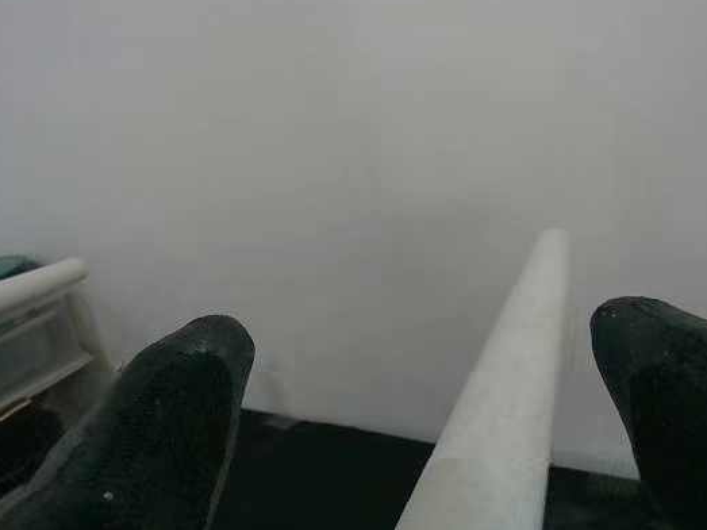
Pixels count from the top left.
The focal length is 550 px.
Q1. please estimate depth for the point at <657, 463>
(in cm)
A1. approximately 7.7 centimetres

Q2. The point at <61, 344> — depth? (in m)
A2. approximately 0.986 metres

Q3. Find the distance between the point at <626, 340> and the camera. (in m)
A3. approximately 0.086 metres

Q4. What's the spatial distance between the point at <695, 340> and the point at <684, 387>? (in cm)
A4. approximately 0.7 centimetres

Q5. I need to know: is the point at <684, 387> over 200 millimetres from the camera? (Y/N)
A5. N

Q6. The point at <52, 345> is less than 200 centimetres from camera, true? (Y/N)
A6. Y

